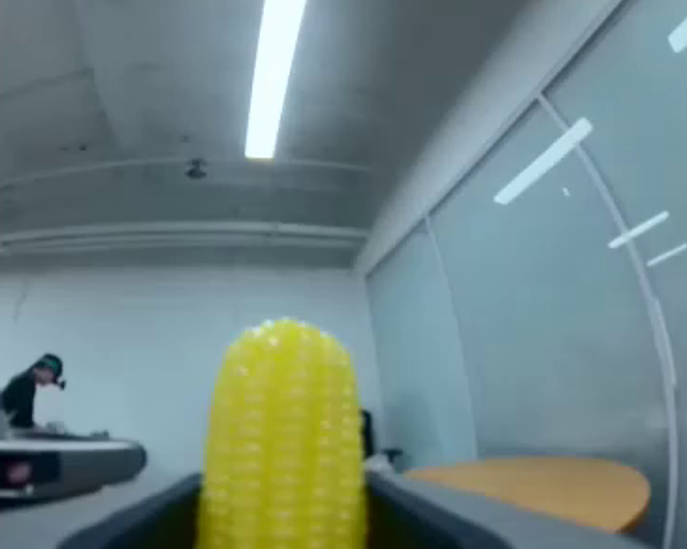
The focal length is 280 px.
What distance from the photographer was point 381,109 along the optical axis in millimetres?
2397

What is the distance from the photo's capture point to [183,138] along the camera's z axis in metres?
2.425

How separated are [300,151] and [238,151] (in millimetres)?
617

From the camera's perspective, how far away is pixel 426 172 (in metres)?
2.121

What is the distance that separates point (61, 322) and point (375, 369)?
324.8cm

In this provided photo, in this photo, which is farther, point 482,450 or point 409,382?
point 409,382

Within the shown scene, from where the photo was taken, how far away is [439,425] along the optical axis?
179.4 cm

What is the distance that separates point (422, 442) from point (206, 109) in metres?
3.322

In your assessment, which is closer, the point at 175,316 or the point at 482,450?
the point at 482,450

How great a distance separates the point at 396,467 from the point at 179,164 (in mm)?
3547

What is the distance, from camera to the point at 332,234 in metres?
2.772

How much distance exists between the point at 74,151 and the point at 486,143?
3490 mm

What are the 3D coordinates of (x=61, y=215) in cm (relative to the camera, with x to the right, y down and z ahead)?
(-297.9, -85.0, 221.0)

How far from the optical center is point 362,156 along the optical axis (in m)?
2.983

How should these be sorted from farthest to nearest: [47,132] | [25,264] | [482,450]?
1. [25,264]
2. [47,132]
3. [482,450]

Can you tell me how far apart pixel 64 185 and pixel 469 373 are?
4.076 metres

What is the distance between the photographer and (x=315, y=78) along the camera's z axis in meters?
2.220

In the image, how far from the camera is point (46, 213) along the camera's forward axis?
2146 millimetres

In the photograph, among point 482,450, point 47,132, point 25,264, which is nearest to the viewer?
point 482,450

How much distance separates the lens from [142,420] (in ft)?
6.072

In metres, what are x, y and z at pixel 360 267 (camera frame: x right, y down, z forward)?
(0.180, -0.073, 3.074)

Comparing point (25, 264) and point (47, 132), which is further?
point (25, 264)

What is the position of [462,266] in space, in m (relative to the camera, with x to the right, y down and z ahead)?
(0.739, -0.068, 1.796)
